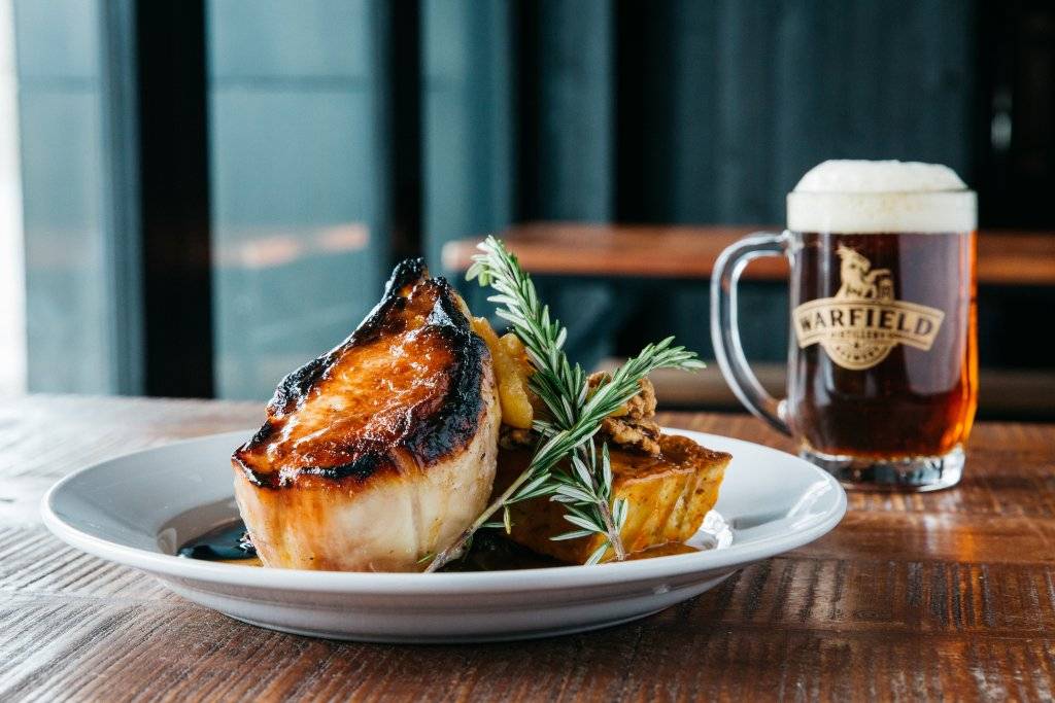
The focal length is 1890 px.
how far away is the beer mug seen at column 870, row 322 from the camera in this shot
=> 82.3 cm
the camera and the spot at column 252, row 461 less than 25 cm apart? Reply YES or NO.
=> NO
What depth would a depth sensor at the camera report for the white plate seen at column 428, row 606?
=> 56.1 cm
